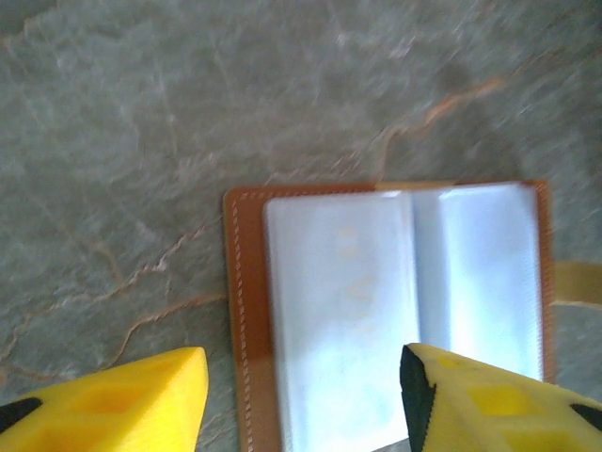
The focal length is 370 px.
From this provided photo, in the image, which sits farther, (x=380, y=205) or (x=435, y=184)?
(x=435, y=184)

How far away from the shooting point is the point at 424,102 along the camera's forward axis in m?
0.159

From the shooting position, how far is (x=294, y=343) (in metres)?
0.126

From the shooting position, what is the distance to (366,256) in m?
0.136

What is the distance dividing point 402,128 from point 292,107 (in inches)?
1.96

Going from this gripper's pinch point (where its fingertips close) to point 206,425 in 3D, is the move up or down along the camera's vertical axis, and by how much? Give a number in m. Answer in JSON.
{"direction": "down", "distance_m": 0.031}

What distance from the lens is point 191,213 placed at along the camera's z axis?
0.121 m

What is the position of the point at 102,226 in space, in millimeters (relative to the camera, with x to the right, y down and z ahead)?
(-58, 0, 111)

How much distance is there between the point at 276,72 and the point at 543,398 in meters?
0.121

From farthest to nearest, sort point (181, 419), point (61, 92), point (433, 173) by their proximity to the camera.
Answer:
point (433, 173) → point (61, 92) → point (181, 419)

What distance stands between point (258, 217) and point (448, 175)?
0.301 ft

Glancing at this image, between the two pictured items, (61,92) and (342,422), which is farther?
(342,422)

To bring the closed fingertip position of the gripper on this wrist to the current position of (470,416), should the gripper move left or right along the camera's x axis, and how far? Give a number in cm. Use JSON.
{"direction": "right", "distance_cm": 2.7}

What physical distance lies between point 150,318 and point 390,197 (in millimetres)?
94

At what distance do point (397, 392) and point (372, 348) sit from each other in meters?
0.022

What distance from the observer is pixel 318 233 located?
0.129m

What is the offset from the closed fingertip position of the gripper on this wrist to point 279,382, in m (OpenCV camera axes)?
(-0.007, 0.018, 0.032)

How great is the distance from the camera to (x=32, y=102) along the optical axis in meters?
0.104

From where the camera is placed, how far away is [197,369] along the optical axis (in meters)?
0.089

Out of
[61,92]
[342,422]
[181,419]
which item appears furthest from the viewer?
[342,422]

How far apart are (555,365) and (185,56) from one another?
22.5 centimetres

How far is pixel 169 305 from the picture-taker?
11.9 centimetres

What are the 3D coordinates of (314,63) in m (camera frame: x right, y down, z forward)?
(0.007, -0.061, 0.139)

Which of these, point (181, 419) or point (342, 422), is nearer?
point (181, 419)

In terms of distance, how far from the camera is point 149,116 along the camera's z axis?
11.6 cm

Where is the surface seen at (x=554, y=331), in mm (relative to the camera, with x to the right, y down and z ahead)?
(134, 55, 190)

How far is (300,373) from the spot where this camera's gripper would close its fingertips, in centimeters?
3.7
